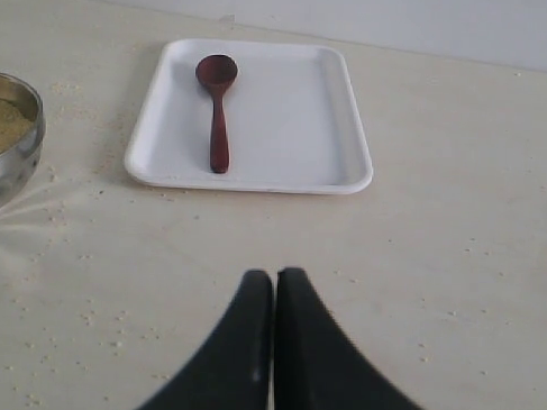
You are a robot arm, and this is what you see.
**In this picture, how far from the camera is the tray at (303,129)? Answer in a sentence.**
The camera is 0.492 meters from the tray at (303,129).

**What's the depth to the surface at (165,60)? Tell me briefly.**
Around 0.557 meters.

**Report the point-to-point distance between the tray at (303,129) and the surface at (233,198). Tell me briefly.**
About 0.114 meters apart.

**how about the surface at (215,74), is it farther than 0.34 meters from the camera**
yep

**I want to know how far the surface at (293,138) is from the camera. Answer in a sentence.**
The surface at (293,138) sits about 0.481 meters away.

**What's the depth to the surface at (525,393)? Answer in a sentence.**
That's 0.310 meters.

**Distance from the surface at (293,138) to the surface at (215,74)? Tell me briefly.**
Just about 0.117 meters.

